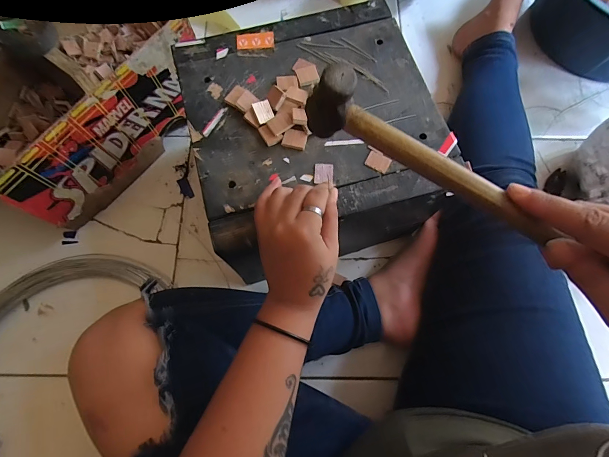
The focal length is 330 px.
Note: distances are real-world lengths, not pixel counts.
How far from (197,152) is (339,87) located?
0.761 ft

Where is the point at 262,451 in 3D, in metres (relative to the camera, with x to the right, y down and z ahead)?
(-0.030, 0.162, 0.242)

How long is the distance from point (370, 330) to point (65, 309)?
468mm

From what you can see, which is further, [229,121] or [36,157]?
[36,157]

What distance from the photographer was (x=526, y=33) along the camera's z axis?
68.1cm

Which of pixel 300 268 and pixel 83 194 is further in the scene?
pixel 83 194

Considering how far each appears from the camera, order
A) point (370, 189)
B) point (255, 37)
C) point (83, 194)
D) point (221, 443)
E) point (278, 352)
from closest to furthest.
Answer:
1. point (221, 443)
2. point (278, 352)
3. point (370, 189)
4. point (255, 37)
5. point (83, 194)

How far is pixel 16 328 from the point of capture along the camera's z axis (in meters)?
0.50

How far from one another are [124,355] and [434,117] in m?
0.42

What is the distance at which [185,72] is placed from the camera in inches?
15.61

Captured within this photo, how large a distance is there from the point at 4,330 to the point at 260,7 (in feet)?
2.46

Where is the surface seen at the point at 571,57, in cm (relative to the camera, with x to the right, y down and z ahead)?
(50.3, -32.2, 62.7)

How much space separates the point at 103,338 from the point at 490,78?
26.67 inches

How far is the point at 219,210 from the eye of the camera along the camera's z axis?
0.34 metres

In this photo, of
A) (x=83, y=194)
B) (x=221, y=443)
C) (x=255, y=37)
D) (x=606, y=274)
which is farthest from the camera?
(x=83, y=194)

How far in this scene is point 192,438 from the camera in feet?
0.82

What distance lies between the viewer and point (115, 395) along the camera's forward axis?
327 millimetres

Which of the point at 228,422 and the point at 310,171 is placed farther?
the point at 310,171

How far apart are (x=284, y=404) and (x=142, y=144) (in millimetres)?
469

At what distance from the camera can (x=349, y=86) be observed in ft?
0.57

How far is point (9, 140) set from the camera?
0.50 m

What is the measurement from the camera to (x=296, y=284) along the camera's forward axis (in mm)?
287

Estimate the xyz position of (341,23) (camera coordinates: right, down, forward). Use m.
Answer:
(0.047, -0.258, 0.417)
